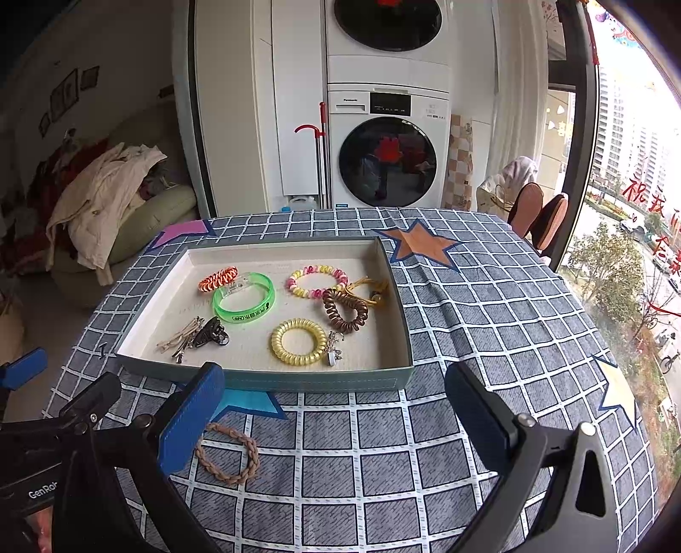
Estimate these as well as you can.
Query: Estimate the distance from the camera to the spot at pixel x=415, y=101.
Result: approximately 0.956 m
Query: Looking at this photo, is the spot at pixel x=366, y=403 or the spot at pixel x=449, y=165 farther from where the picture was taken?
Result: the spot at pixel x=449, y=165
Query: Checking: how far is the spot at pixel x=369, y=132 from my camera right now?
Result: approximately 1.083 m
